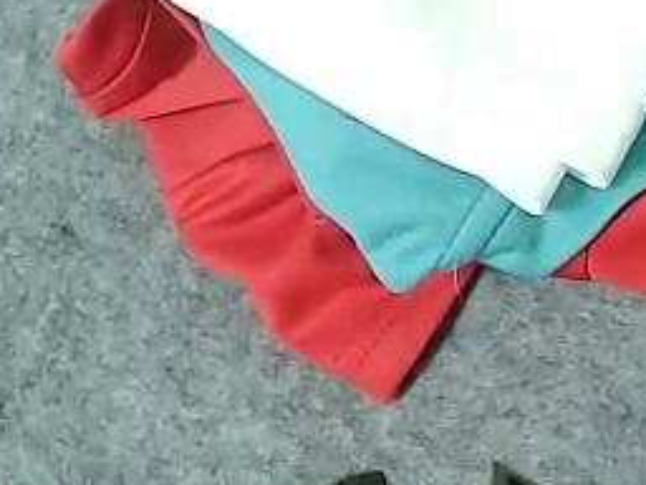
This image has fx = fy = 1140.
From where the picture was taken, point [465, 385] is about 29 centimetres away.
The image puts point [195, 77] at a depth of 33 centimetres.
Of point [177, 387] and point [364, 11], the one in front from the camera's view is point [364, 11].
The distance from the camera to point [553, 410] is 28 centimetres.
